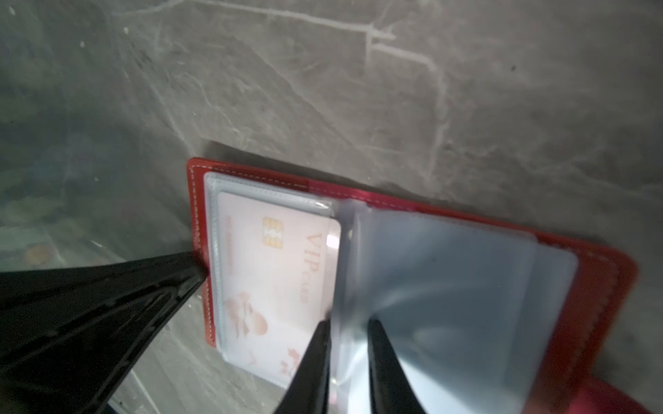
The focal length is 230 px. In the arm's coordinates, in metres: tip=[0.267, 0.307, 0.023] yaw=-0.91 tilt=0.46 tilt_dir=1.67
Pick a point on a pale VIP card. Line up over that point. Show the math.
Pale VIP card: at (277, 243)
Going straight down, the gripper lands at: (348, 324)
Offset right in the image ≈ -0.033 m
Offset up in the image ≈ 0.029 m
Image right, in the arm's axes = (cos(yaw), sin(yaw)) = (cos(-0.91), sin(-0.91)) = (0.614, -0.790)
Image up, in the arm's axes = (-sin(yaw), cos(yaw)) = (0.790, 0.614)
Move = offset right × image right + offset up × image up = -0.033 × (0.614, -0.790) + 0.029 × (0.790, 0.614) = (0.003, 0.044) m
Goal = tip + move = (0.267, 0.307) + (0.003, 0.044) = (0.270, 0.351) m
Length of the move = √(0.003² + 0.044²) = 0.044 m
Lined up to begin with (within 0.02 m)? 0.044 ≥ 0.02, so no
